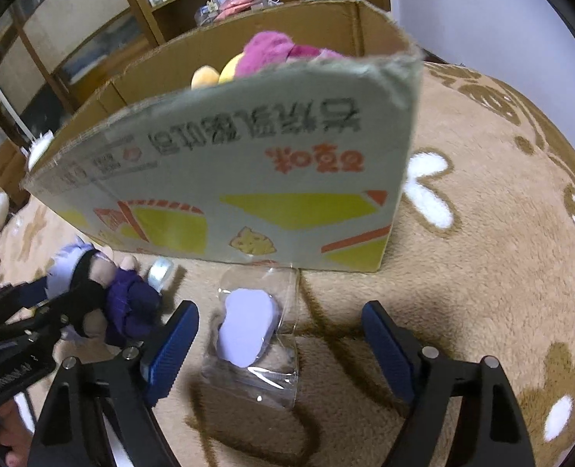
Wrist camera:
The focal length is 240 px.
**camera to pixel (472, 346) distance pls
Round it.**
9 cm

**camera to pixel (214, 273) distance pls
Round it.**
15 cm

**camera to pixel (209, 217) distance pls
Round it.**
9 cm

